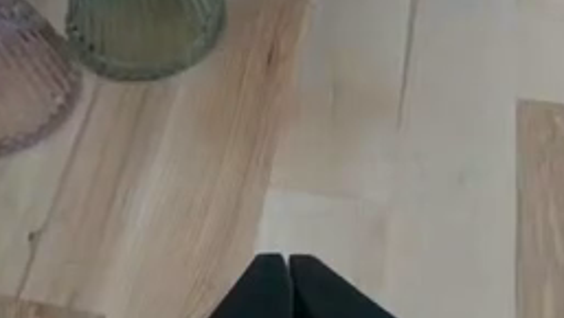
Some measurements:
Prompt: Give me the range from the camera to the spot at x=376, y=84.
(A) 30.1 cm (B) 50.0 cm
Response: (A) 30.1 cm

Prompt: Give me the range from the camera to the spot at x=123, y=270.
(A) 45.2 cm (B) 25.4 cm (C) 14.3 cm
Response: (B) 25.4 cm

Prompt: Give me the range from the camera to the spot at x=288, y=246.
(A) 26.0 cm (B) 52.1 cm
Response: (A) 26.0 cm

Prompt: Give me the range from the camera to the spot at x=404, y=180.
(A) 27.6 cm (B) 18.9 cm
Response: (A) 27.6 cm

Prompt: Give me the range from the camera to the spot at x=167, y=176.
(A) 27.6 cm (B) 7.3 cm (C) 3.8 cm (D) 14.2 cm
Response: (A) 27.6 cm

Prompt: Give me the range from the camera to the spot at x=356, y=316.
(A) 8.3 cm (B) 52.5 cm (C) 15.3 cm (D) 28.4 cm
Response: (A) 8.3 cm

